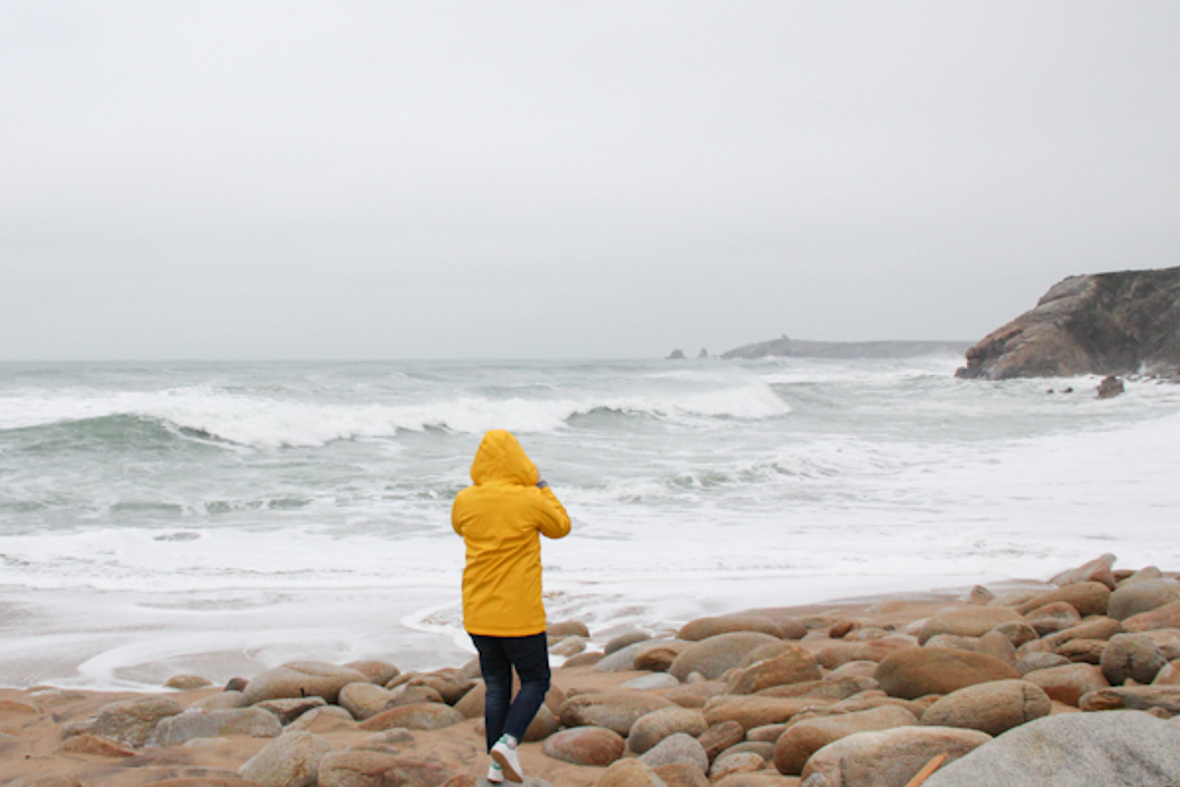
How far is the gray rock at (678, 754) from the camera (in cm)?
395.5
